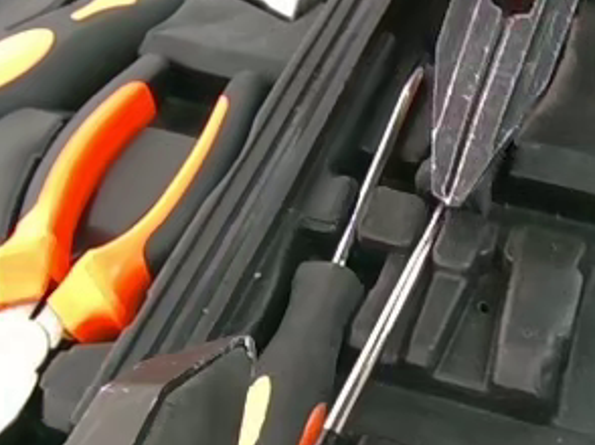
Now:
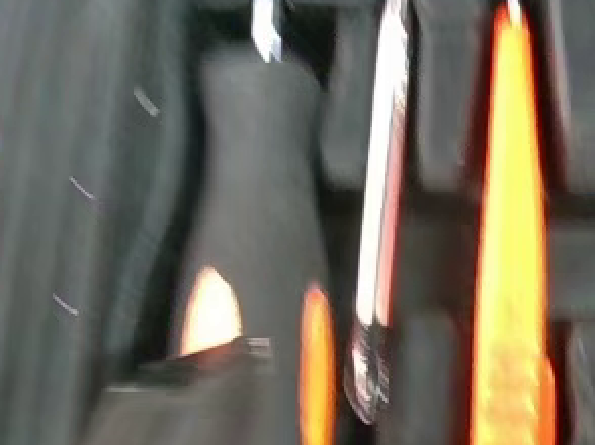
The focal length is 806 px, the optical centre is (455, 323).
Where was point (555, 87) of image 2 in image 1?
[502, 319]
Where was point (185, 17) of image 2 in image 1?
[294, 230]
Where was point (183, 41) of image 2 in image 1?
[289, 244]
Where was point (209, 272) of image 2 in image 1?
[260, 373]
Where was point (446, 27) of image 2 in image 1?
[446, 271]
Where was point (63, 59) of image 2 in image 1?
[220, 239]
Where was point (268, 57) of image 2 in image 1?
[336, 265]
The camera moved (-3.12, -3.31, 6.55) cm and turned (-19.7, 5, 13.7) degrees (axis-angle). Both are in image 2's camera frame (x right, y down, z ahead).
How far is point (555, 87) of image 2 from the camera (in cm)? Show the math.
Same point in image 1: (502, 319)
Lens distortion: small
With the camera's turn undone = (502, 319) rotated by (19.7, -5, -13.7) degrees = (395, 29)
Shift in x = 395 - 555 = -160 px
Pixels from centre = 395 - 455 = -60 px
Depth = (focal length * move right - pixels from centre * move ahead) / shift = (806 * (-3.12) - (-60) * 6.55) / (-160) = (-2514.72 - (-393)) / (-160) = -2121.72 / (-160) = 13.3 cm
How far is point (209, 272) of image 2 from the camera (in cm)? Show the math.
Same point in image 1: (260, 373)
Lens distortion: small
With the camera's turn undone = (260, 373) rotated by (19.7, -5, -13.7) degrees = (161, 147)
Shift in y = 147 - 272 = -125 px
Pixels from centre = 147 - 323 = -176 px
Depth = (focal length * move down - pixels from centre * move ahead) / shift = (806 * (-3.31) - (-176) * 6.55) / (-125) = (-2667.86 - (-1152.8)) / (-125) = -1515.06 / (-125) = 12.1 cm
